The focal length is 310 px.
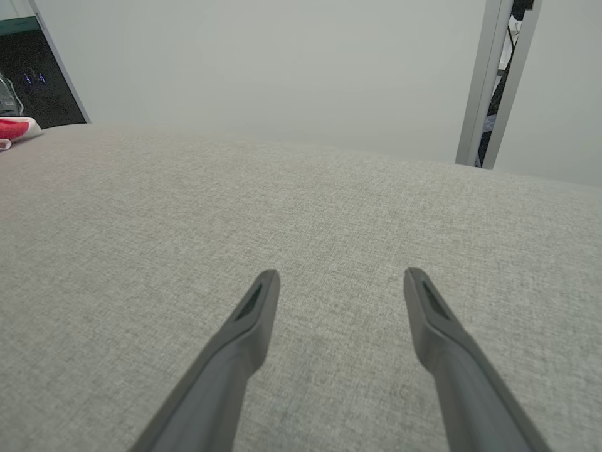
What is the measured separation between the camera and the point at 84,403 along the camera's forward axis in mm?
112

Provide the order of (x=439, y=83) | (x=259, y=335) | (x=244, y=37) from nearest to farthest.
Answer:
(x=259, y=335) < (x=439, y=83) < (x=244, y=37)

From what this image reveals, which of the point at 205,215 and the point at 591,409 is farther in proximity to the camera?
the point at 205,215

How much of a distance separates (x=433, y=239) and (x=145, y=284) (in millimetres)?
151

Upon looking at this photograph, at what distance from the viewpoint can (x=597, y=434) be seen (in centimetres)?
8.0

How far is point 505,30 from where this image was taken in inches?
16.48

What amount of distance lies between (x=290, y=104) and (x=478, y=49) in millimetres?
333

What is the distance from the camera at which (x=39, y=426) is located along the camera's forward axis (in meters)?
0.11

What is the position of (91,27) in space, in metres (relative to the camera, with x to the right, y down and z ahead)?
(-0.464, -0.440, 0.763)

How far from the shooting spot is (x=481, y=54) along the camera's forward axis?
44.0cm

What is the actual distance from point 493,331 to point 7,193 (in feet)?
1.20

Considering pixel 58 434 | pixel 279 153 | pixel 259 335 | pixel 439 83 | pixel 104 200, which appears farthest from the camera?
pixel 439 83

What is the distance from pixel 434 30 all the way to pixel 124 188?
462 mm

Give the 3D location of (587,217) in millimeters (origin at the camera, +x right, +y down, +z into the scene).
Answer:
(182, -6, 177)

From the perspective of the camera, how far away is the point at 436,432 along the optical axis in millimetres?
88

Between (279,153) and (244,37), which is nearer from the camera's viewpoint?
(279,153)

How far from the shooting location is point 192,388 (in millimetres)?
65

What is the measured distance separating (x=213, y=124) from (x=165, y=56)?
159mm

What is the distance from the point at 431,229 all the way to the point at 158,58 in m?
0.75

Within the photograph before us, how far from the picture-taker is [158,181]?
26.3 centimetres

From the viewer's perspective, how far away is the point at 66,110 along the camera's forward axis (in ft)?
4.96

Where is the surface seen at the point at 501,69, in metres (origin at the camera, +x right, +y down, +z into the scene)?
(0.298, -0.233, 0.445)
